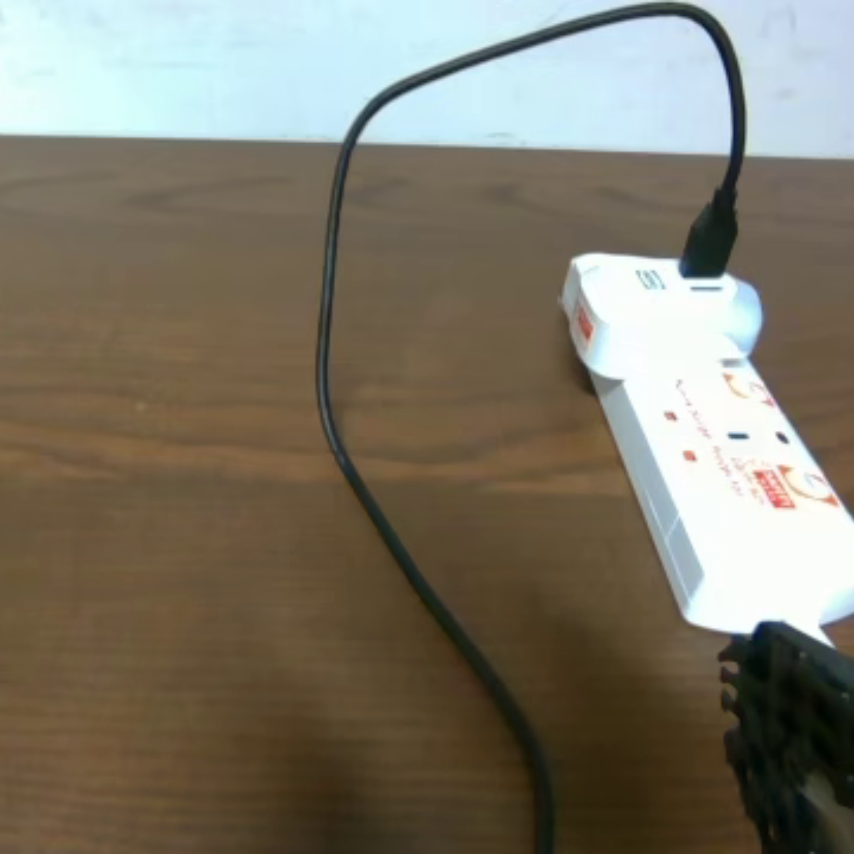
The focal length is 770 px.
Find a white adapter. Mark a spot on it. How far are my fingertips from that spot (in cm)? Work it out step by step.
Where the fingertips would meet: pixel (335, 706), depth ≈ 9.5 cm
White adapter: pixel (767, 558), depth ≈ 23.5 cm
Ahead = object depth - fingertip depth = 23.5 - 9.5 = 14.0 cm
Right of the fingertips ≈ 13.2 cm
Down from the fingertips ≈ 0.7 cm
Straight-line distance = sqrt(ahead^2 + right^2 + down^2) = sqrt(14.0^2 + 13.2^2 + 0.7^2) = 19.3 cm
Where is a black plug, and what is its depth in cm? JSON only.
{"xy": [715, 228], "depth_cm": 29.6}
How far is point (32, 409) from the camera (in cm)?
33.2
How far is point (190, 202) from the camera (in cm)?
48.6
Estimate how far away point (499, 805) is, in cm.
20.5
